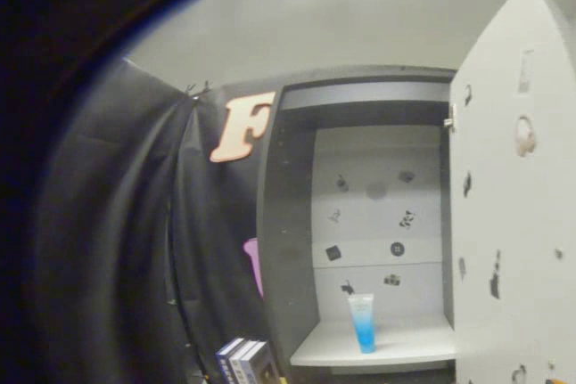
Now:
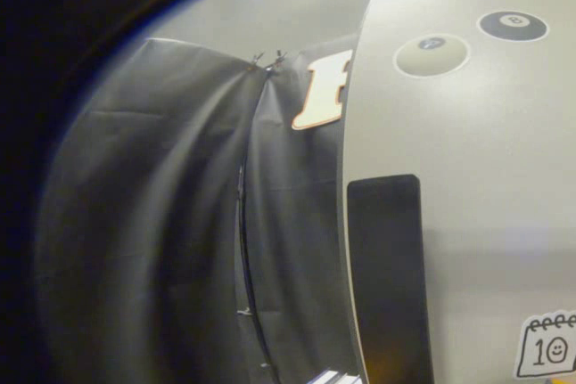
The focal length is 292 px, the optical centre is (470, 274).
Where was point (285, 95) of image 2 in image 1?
[205, 126]
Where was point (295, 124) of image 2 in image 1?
[212, 156]
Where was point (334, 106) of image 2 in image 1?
[243, 145]
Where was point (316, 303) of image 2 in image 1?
[224, 296]
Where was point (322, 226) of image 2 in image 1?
[228, 236]
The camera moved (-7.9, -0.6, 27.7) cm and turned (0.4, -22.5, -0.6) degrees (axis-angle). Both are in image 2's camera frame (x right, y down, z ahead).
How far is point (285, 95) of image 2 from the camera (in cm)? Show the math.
Same point in image 1: (205, 126)
Lens distortion: too large to triangulate
Depth by eye ≈ 56.4 cm
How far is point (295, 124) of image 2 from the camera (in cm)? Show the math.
Same point in image 1: (212, 156)
Lens distortion: too large to triangulate
Depth by eye ≈ 58.5 cm
